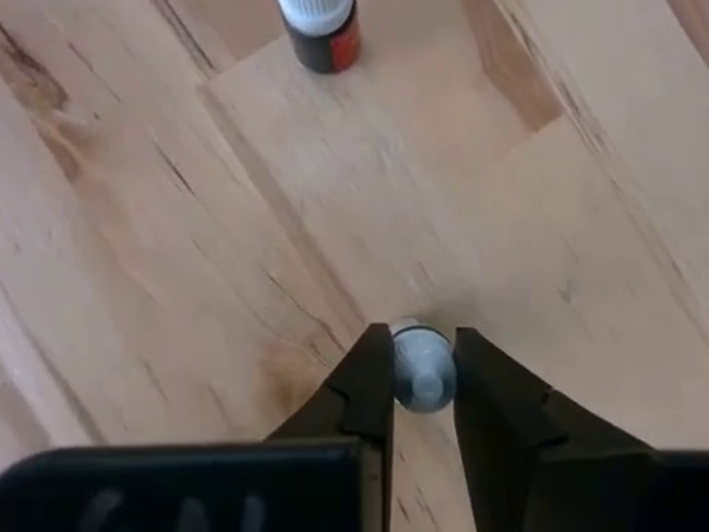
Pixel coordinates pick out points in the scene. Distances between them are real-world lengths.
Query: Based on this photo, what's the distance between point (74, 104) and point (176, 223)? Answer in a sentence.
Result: Point (74, 104) and point (176, 223) are 4.5 centimeters apart.
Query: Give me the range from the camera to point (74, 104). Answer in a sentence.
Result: The z-distance from the camera to point (74, 104) is 14.5 centimeters.
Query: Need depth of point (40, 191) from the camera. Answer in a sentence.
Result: In camera coordinates, point (40, 191) has a depth of 14.5 centimeters.
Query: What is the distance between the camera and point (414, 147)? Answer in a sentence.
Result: Point (414, 147) appears at a camera distance of 14.0 centimeters.
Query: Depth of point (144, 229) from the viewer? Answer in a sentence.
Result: Looking through the camera, point (144, 229) is about 14.4 centimeters away.
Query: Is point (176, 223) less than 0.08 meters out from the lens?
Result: No
